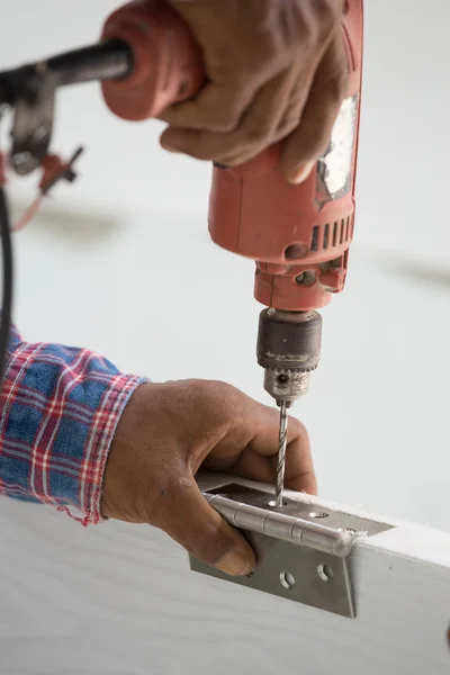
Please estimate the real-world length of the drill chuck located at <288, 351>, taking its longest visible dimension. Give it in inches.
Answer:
The longest side of the drill chuck located at <288, 351> is approximately 1.9 in.
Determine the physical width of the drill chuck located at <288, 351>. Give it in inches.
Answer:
The physical width of the drill chuck located at <288, 351> comes out to 1.3 in.
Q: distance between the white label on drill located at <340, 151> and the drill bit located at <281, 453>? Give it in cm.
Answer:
The Euclidean distance from the white label on drill located at <340, 151> to the drill bit located at <281, 453> measures 19.2 cm.
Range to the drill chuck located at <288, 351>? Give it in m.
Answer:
The drill chuck located at <288, 351> lies at roughly 0.820 m from the camera.
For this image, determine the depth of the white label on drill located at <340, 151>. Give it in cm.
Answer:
The white label on drill located at <340, 151> has a depth from the camera of 78.1 cm.
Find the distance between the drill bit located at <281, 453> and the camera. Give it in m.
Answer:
From where the picture was taken, the drill bit located at <281, 453> is about 0.881 m away.
